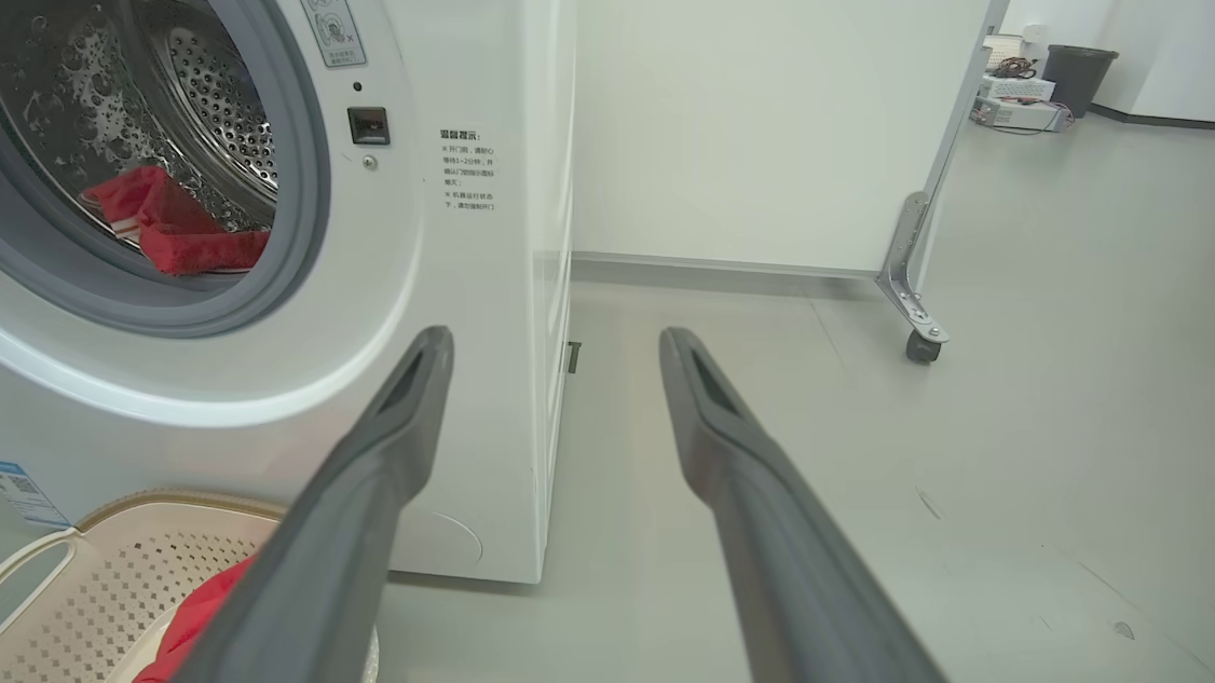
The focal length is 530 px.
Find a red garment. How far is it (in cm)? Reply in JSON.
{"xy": [169, 231], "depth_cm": 45.0}
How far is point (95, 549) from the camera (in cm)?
44.8
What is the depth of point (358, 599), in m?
0.064
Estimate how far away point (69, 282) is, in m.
0.394
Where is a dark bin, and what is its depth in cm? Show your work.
Position in the image: (1079, 79)
Endpoints: (1048, 59), (1099, 88)
Size in pixels = √((1099 − 1048)² + (88 − 59)²) = 59 px
Real size ≈ 28.0 cm
Depth = focal length × real size ÷ size in pixels = 530 × 28.0 ÷ 59 = 251.5 cm
